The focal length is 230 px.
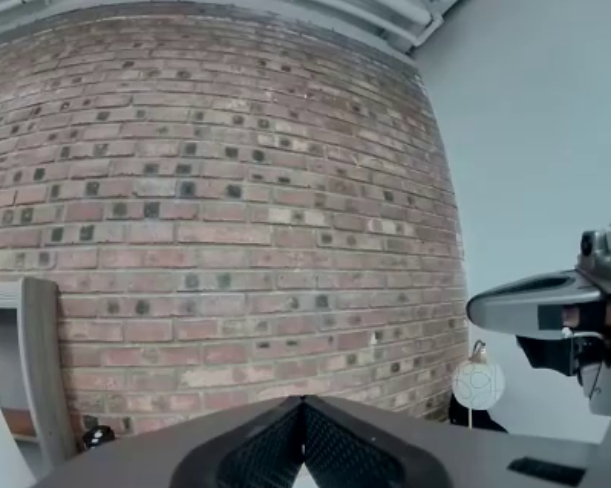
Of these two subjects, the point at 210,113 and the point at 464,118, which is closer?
the point at 210,113

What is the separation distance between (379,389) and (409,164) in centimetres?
85.4

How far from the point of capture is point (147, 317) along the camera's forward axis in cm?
44.8

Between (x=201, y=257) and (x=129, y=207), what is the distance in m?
0.22

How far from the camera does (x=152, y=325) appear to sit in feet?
1.47

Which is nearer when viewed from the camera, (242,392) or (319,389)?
(242,392)

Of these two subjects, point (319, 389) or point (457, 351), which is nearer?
point (319, 389)

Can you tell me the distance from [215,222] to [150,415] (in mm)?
498

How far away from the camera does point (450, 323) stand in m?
0.80

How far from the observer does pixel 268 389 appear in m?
0.50

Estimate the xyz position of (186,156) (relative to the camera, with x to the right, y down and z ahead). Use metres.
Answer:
(-0.313, -0.241, 0.577)

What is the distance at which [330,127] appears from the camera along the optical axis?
78.5 centimetres

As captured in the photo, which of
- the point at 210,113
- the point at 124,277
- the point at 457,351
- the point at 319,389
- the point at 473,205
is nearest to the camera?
the point at 124,277

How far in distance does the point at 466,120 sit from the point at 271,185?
3.262 ft

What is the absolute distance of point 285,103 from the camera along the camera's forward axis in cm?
74.4

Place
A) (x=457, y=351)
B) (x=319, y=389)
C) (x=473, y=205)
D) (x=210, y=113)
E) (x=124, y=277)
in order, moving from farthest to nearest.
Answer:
(x=473, y=205), (x=457, y=351), (x=210, y=113), (x=319, y=389), (x=124, y=277)

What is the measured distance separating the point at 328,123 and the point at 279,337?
2.352 feet

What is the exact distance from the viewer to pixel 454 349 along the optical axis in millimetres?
779

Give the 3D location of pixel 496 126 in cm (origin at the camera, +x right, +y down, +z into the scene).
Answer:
(79.6, -53.6, 79.7)

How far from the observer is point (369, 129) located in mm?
861

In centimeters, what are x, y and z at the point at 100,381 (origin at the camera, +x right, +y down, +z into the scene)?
(-48.0, 29.4, 36.5)

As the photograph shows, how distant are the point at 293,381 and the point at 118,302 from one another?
0.47 meters

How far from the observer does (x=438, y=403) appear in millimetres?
692
